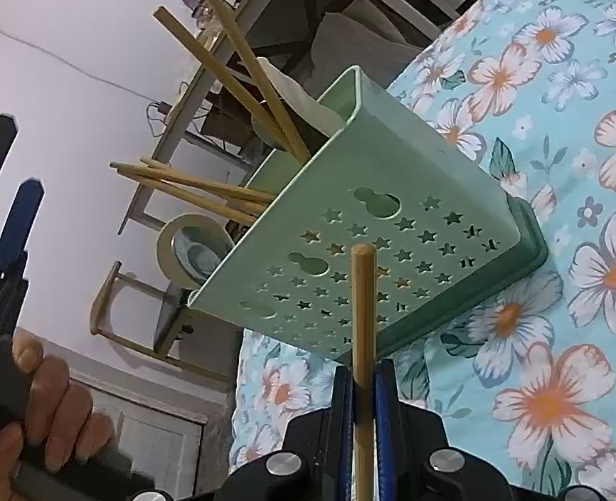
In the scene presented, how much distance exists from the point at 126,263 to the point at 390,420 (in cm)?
208.8

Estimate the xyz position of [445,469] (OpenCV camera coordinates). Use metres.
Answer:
(0.025, 0.041, 0.072)

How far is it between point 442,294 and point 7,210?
2.13m

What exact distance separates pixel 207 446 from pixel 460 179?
202.1 cm

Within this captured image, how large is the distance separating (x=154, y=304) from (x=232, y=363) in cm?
45.9

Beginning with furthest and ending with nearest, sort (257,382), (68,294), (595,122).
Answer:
(68,294) > (257,382) > (595,122)

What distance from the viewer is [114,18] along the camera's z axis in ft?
6.94

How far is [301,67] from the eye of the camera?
159.6 centimetres

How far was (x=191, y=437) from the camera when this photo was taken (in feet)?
6.41

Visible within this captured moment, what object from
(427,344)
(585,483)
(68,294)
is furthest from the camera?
(68,294)

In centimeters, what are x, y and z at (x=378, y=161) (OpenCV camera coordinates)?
(3.1, -3.9, 18.8)

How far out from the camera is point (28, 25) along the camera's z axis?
2124mm

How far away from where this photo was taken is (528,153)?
25.2cm

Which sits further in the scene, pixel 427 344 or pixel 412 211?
pixel 427 344

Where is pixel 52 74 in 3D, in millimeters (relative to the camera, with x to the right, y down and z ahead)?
(-1629, -1104, 2250)

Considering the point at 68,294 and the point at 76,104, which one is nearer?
the point at 68,294

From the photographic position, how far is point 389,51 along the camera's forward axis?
1.44 meters

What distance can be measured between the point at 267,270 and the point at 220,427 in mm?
1795

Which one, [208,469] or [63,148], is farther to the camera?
[63,148]

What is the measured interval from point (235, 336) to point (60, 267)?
0.92 m

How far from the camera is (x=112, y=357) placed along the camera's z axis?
171.7cm

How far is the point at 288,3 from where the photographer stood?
1.76 m

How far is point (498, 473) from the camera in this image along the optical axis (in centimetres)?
6.9
